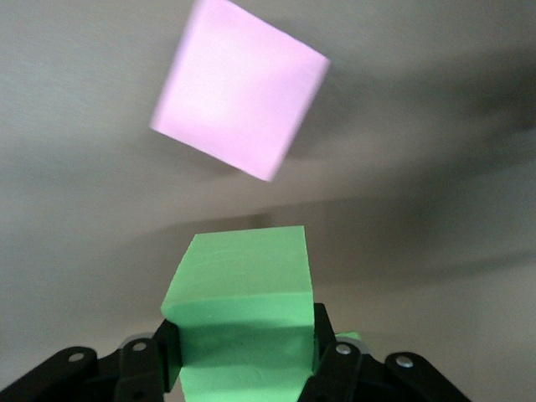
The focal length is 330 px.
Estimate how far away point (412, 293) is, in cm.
25.8
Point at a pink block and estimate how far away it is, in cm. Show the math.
Pixel: (243, 84)
Endpoints: (207, 152), (267, 23)
Apparent size = √((267 − 207)² + (152 − 23)²) = 142 px
Physical size ≈ 6.1 cm
Distance = focal length × physical size / apparent size = 330 × 6.1 / 142 = 14.2 cm
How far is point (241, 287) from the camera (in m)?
0.131
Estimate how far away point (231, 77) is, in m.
0.140
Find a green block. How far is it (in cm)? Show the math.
Pixel: (239, 299)
Endpoints: (168, 320), (313, 313)
Apparent size = √((313 − 168)² + (320 − 313)²) = 145 px
Physical size ≈ 5.8 cm
Distance = focal length × physical size / apparent size = 330 × 5.8 / 145 = 13.2 cm
